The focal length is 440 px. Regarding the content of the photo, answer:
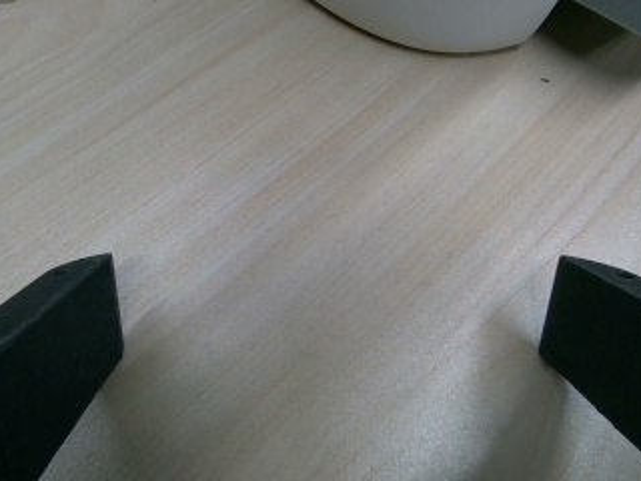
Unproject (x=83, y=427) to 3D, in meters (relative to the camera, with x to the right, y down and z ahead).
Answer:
(-0.049, 0.039, 0.087)

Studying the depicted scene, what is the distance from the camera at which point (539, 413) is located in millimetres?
94

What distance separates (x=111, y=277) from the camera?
77 mm

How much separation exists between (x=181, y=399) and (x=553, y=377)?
3.18 inches

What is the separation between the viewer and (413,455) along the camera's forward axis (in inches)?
3.50

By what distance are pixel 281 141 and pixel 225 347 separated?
5.9 cm

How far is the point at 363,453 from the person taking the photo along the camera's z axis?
88mm

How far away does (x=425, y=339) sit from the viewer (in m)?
0.100

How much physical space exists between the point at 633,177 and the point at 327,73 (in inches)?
3.59

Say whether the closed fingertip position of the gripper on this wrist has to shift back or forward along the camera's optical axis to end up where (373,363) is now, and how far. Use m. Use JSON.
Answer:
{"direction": "back", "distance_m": 0.017}

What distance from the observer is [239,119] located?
12.6cm

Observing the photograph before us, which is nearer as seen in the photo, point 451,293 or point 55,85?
point 451,293

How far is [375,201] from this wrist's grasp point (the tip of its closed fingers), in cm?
2.2

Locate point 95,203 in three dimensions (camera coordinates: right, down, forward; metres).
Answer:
(-0.059, -0.010, 0.111)

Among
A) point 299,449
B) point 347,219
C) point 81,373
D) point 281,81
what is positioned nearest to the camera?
point 81,373

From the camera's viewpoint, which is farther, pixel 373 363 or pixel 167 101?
pixel 167 101

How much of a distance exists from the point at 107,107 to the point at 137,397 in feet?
0.279

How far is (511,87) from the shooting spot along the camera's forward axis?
0.449 ft

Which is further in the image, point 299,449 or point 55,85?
point 55,85

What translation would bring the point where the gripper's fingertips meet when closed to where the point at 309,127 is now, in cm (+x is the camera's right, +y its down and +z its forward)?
(-0.6, -4.0, 1.2)

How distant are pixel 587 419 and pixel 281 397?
2.54 inches

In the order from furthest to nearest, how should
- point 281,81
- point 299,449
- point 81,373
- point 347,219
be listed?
point 281,81, point 347,219, point 299,449, point 81,373

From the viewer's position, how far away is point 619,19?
12.4 centimetres

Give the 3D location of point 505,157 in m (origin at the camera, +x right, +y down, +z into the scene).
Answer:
(0.051, -0.023, 0.125)

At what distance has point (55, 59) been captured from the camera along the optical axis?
0.133 m

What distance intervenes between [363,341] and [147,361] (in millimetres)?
48

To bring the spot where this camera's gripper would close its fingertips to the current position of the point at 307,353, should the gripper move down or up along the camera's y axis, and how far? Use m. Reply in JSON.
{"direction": "down", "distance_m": 0.018}
